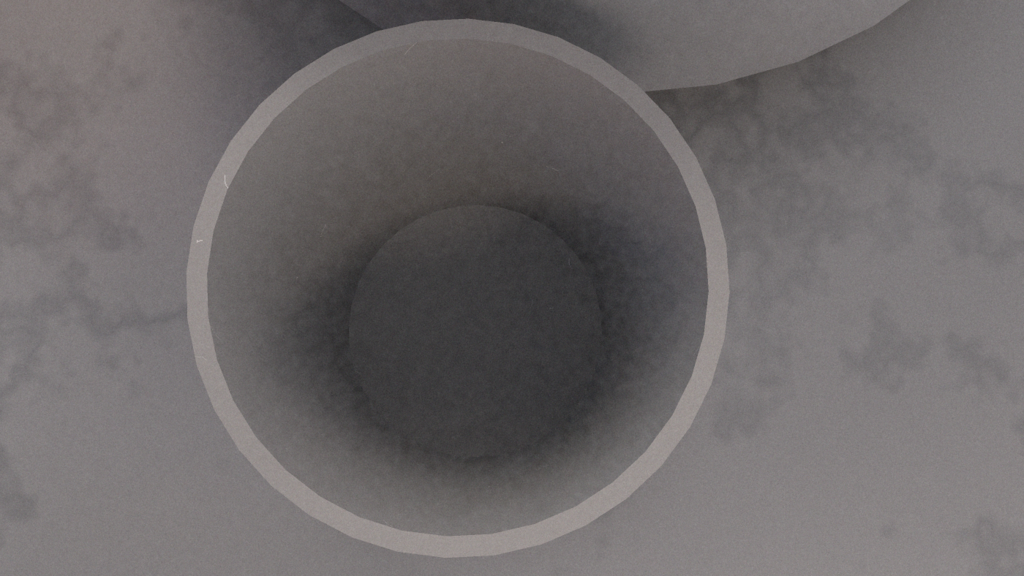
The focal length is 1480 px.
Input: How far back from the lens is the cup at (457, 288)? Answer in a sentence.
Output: Looking through the camera, the cup at (457, 288) is about 28.6 centimetres away.
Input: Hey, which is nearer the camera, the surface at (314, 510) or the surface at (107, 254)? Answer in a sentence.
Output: Between the surface at (107, 254) and the surface at (314, 510), the nearer to the camera turns out to be the surface at (314, 510).
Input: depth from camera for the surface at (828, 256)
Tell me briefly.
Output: The surface at (828, 256) is at a depth of 29.0 centimetres.
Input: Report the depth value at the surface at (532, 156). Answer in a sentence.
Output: Seen from the camera, the surface at (532, 156) lies at a depth of 25.8 centimetres.
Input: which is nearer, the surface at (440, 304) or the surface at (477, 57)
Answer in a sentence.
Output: Of the surface at (440, 304) and the surface at (477, 57), the camera is closer to the surface at (477, 57).
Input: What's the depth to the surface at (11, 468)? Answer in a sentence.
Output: The camera sees the surface at (11, 468) at a depth of 28.7 centimetres.
